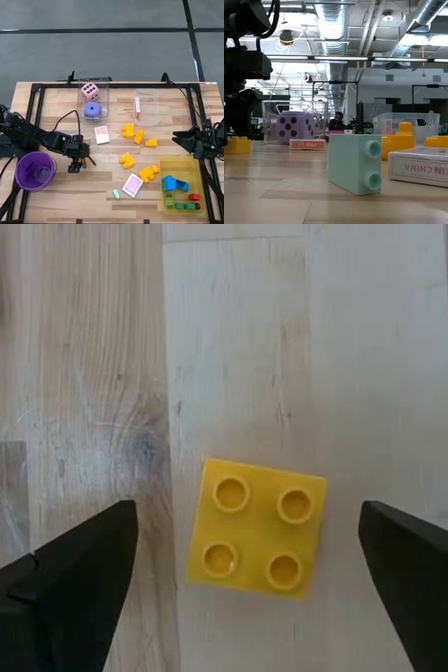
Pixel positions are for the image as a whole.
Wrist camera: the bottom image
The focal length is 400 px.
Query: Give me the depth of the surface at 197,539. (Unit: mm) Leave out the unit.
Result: 101
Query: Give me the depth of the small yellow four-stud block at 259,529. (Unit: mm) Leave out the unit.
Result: 101
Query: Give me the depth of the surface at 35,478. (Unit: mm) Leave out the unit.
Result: 120
